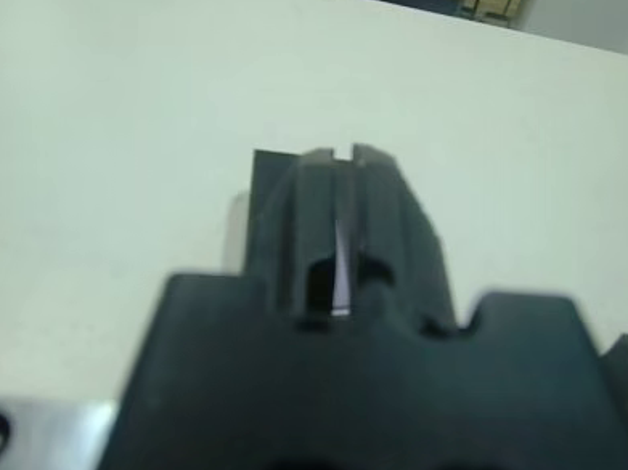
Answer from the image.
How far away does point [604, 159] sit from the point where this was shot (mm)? Somewhere near 346 mm.
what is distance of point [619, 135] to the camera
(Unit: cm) Close to 38.8 cm.
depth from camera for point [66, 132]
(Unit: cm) I'd say 25.6 cm.
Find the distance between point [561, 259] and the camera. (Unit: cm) It's roughly 24.2 cm from the lens.
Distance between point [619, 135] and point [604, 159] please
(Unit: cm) Just about 6.5 cm.
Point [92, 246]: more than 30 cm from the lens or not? no
